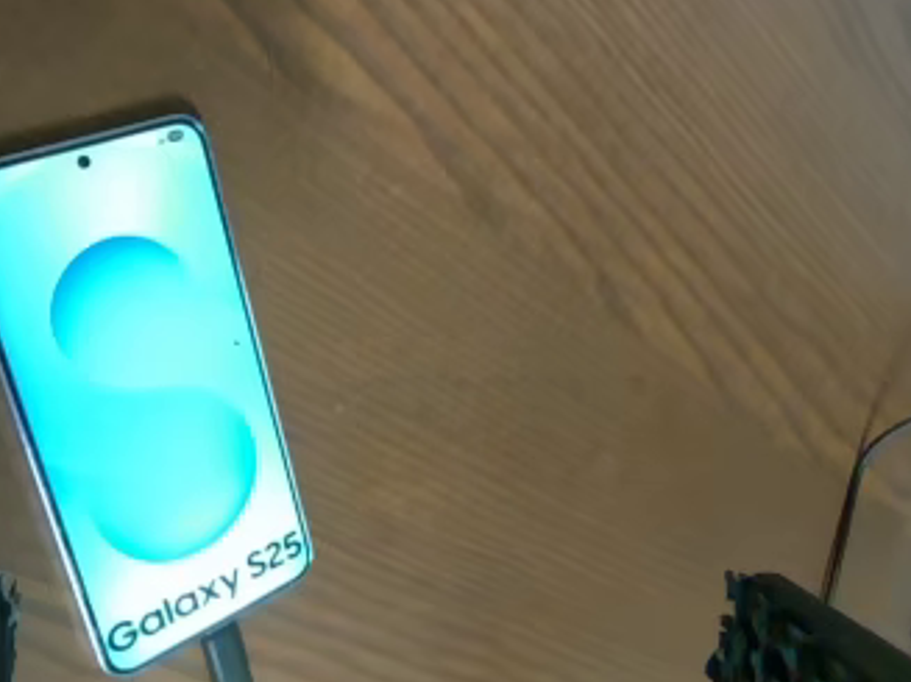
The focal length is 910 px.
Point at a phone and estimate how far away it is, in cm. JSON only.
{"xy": [87, 218], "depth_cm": 23.0}
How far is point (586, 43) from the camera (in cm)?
34.3
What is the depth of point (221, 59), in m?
0.26
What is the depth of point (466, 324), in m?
0.32
